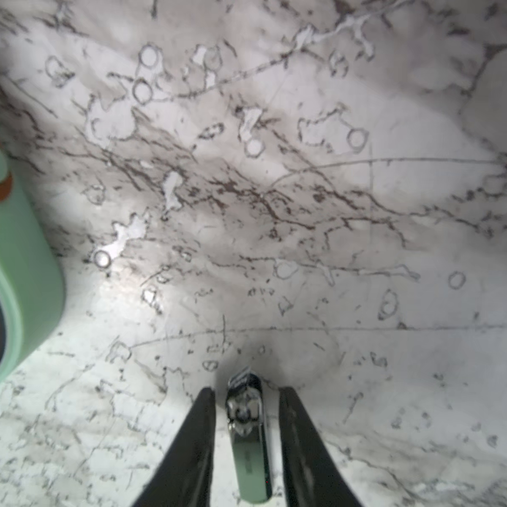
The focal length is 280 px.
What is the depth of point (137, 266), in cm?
9.0
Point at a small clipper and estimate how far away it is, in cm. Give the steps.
Pixel: (243, 404)
Opposite edges: (230, 437), (265, 434)
Size in pixels = sqrt((265 - 230)**2 + (437 - 434)**2) = 35 px
Actual size ~ 1.1 cm
Depth = focal length * actual size / size in pixels = 280 * 1.1 / 35 = 8.8 cm
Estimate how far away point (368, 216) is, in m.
0.087
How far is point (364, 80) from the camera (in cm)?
7.8
